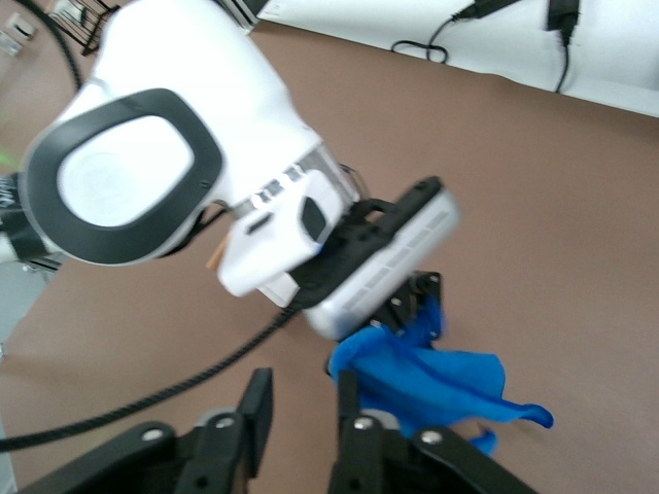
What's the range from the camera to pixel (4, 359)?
Its depth is about 104.1 cm.

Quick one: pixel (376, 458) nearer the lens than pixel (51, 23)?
yes

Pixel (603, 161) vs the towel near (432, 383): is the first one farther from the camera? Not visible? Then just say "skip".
yes

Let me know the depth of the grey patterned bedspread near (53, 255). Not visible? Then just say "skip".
skip

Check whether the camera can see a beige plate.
no

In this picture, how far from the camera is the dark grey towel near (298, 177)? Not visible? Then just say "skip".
skip

